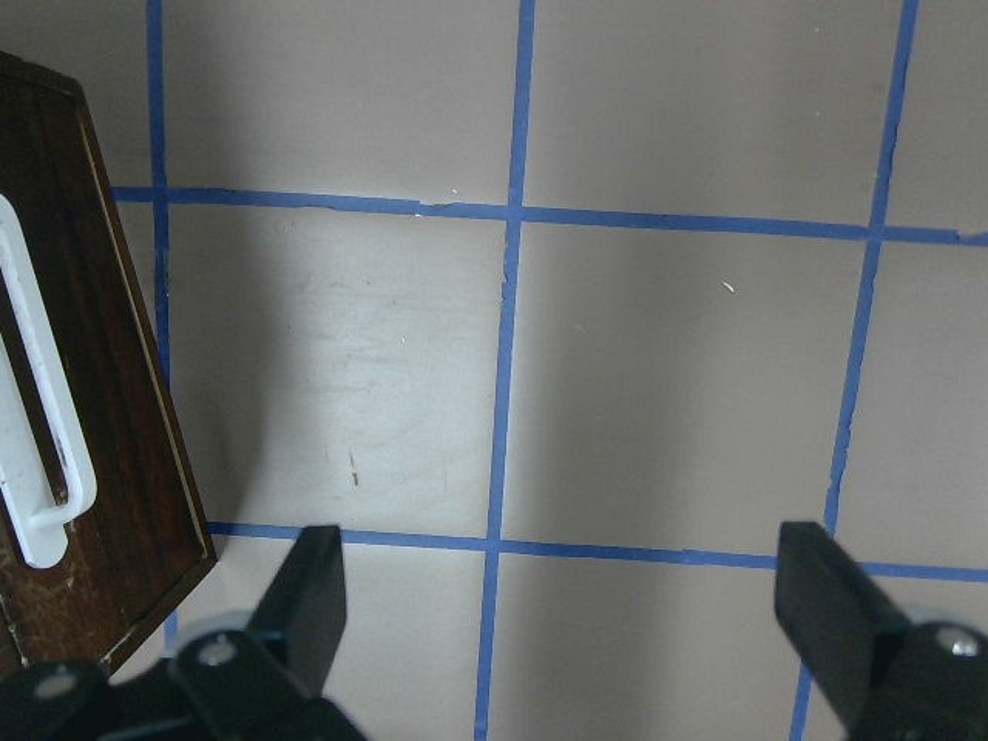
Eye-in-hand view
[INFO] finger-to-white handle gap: 29.9 cm
